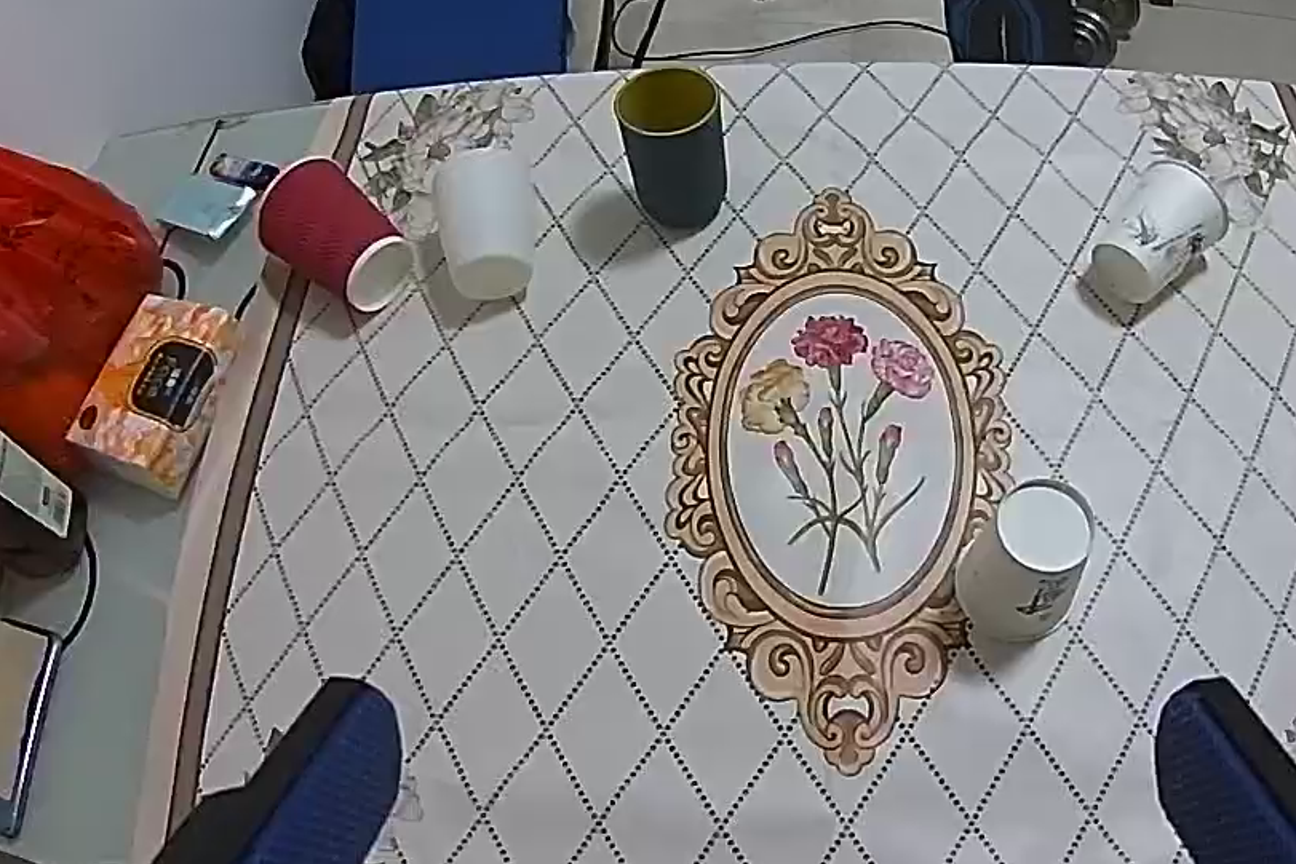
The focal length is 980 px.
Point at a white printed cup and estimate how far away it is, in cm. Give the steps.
Position in the image: (1025, 561)
Opposite edges: (974, 539), (1076, 592)
Span in the image = √((1076 - 974)² + (592 - 539)²) = 115 px
True span ≈ 6.5 cm
Depth = focal length · true span / span in the image = 980 · 6.5 / 115 = 55.4 cm
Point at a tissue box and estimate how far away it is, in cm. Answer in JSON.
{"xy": [159, 393], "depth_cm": 64.0}
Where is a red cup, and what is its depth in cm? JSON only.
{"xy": [334, 233], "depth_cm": 68.8}
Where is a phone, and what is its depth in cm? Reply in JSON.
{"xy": [35, 743], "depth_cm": 54.5}
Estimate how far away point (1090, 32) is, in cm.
187.3
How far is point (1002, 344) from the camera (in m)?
0.684
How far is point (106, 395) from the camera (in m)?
0.639
